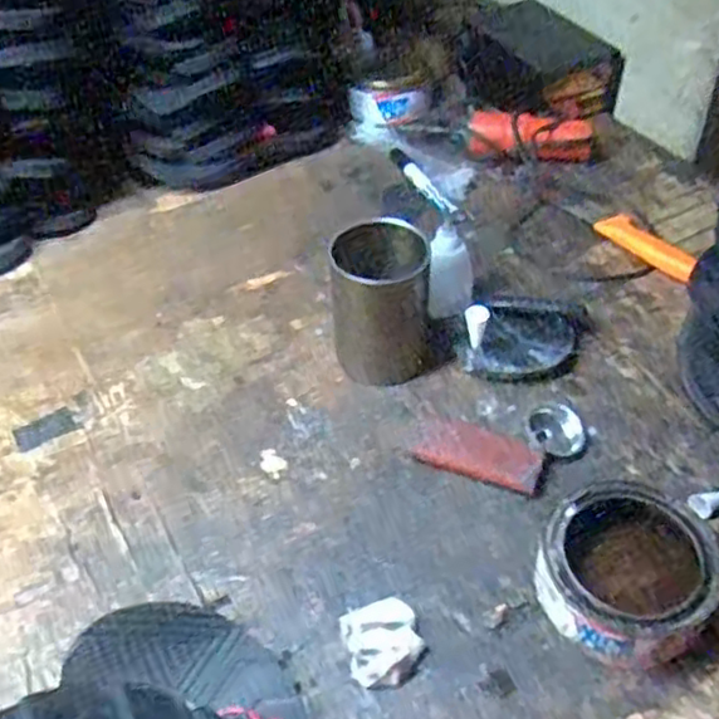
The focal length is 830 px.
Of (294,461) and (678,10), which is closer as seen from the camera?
(294,461)

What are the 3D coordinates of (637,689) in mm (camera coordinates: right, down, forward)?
(165, 196, 492)

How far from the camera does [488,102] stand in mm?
971

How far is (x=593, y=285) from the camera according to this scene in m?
0.76

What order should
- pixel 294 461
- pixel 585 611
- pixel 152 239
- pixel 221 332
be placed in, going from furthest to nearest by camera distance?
1. pixel 152 239
2. pixel 221 332
3. pixel 294 461
4. pixel 585 611

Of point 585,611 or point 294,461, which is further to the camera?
point 294,461

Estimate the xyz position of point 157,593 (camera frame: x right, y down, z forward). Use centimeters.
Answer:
(-13.2, 15.4, 54.7)

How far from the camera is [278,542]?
57.3 centimetres

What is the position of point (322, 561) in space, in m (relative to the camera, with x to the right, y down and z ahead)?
(-0.025, 0.136, 0.562)

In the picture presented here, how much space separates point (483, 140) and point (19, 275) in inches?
19.19

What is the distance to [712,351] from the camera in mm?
597

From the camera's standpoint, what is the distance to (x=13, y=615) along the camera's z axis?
54.2 centimetres

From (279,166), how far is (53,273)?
0.27 meters

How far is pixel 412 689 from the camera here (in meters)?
0.50

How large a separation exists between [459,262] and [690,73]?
372 mm

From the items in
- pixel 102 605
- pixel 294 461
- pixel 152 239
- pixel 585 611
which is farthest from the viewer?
pixel 152 239

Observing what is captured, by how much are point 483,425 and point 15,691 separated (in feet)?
1.21

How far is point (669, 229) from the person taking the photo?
0.82m

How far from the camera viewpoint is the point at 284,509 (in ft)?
1.94

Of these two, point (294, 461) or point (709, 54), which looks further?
point (709, 54)

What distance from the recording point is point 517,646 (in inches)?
20.23

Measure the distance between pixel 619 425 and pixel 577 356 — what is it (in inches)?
2.85

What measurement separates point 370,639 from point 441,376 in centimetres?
25.2
